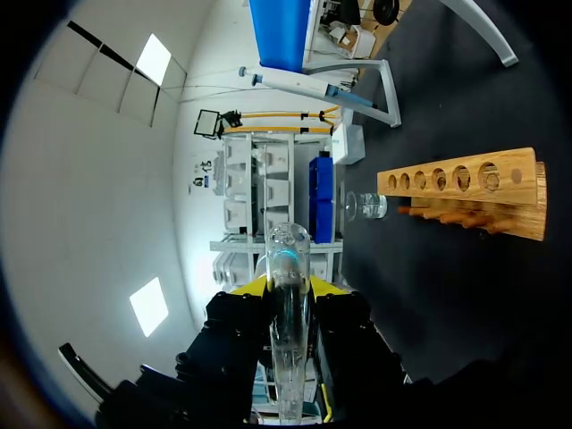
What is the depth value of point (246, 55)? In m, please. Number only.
2.17
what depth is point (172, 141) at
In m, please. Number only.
2.25
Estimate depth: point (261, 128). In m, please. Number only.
1.65
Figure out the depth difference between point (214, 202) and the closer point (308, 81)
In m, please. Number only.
2.14
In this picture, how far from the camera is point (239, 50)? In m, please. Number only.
2.15
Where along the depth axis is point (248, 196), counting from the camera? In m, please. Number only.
1.82
